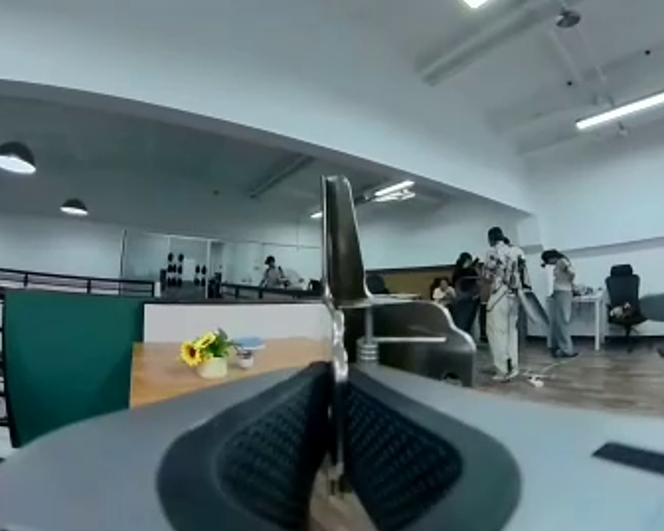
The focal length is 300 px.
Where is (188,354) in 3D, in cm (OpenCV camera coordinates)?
(-50.0, 32.7, 99.3)

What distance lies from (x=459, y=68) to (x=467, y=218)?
312.4 cm

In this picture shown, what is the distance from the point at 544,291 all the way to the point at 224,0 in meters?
5.48

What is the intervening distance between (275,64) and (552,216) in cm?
458.2

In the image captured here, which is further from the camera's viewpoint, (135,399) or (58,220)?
(58,220)

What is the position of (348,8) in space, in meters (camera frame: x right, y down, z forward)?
(0.184, -2.421, 2.189)

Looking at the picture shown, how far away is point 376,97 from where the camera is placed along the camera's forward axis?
2.48 metres

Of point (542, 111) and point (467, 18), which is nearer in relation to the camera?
point (467, 18)

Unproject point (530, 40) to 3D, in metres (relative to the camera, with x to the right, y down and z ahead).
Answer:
(2.137, -2.261, 2.238)

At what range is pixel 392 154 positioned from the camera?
2.51 metres

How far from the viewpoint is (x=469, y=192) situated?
3.19 m

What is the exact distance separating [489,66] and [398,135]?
1568 millimetres

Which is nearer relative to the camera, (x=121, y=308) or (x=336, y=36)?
(x=121, y=308)

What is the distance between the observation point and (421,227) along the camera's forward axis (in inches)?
232.45

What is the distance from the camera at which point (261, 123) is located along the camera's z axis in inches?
72.19

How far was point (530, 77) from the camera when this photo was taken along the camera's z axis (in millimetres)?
2781

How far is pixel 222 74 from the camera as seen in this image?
167.5 cm

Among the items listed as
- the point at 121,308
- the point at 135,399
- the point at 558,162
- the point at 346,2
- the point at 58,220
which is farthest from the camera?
the point at 58,220

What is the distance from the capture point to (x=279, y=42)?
1922 millimetres

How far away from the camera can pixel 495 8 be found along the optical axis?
198.6 cm

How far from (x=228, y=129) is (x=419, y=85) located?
2260mm

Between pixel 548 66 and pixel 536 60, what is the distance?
211 mm

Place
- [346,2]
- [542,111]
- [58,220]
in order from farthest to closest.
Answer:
[58,220]
[542,111]
[346,2]
